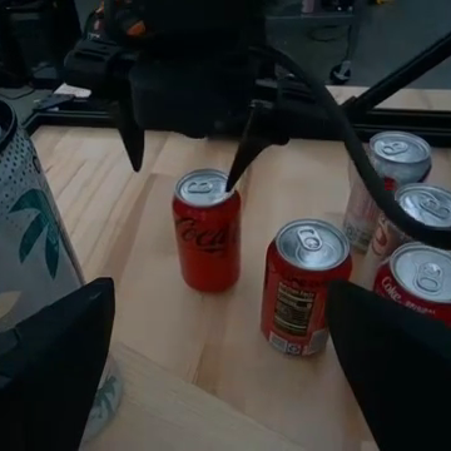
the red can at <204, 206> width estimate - 5.8 centimeters
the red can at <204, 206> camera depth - 34.0 centimeters
